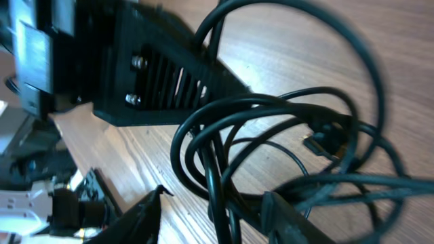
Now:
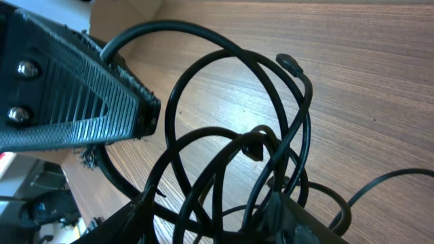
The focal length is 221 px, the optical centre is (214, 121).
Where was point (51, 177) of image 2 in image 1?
[42, 137]
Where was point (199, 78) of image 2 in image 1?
hidden
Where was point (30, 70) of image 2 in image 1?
moved
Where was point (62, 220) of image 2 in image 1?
[53, 178]
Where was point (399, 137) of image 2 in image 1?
[399, 95]
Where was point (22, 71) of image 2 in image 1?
moved
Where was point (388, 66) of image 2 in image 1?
[399, 25]
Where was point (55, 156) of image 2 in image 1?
hidden
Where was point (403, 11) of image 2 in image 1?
out of view
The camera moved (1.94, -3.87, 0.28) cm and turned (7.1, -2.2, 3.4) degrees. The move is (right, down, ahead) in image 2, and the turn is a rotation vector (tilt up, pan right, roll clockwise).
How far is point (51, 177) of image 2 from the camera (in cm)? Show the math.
In image 1: (42, 137)
Lens distortion: small
Corrected for the turn = (42, 137) rotated by (-7.1, 2.2, -3.4) degrees = (54, 174)
Shift in x = 54 - 51 = 3 px, too small to triangulate
Depth ≈ 223.0 cm
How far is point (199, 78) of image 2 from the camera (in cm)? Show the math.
In image 1: hidden, so can't triangulate
Depth ≈ 60.2 cm
